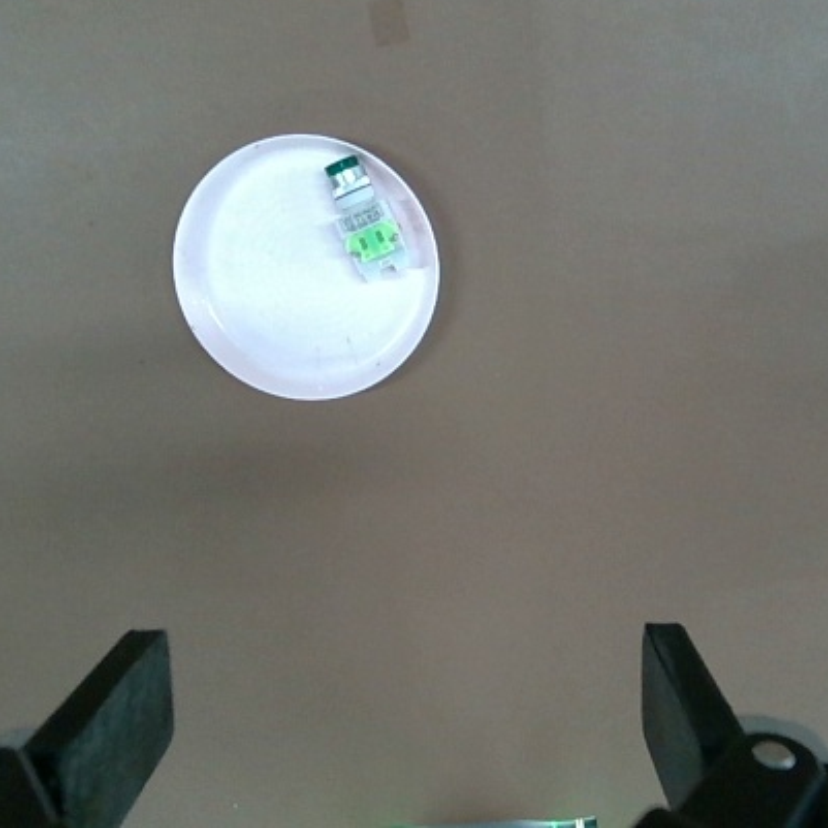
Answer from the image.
Which way should I jog the tool to line it up with the white plate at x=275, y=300, left or right?
[A] left
[B] right
Answer:
A
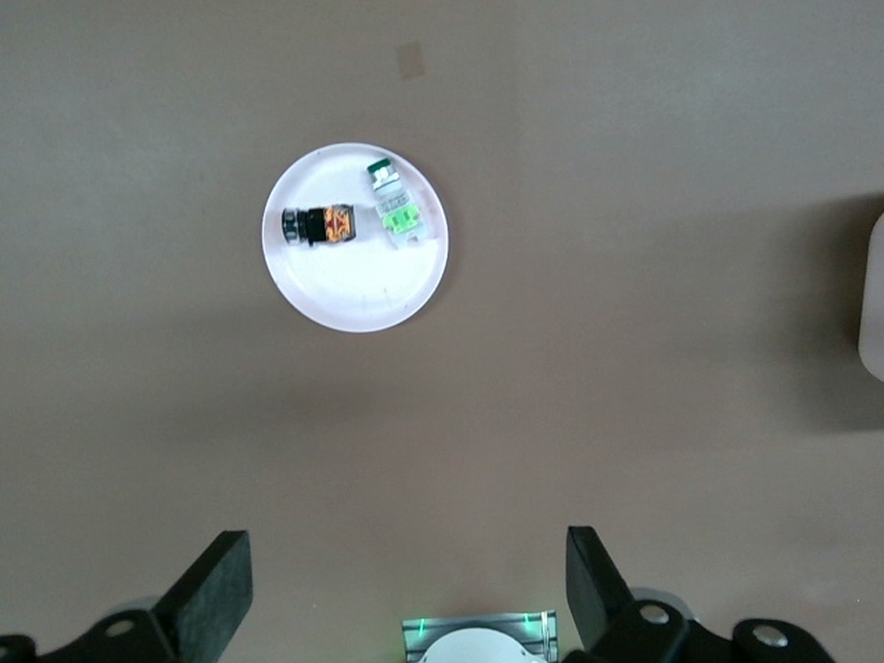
Which way should I jog the tool to line it up with the white plate at x=363, y=283, left or right?
[A] right
[B] left
Answer:
B
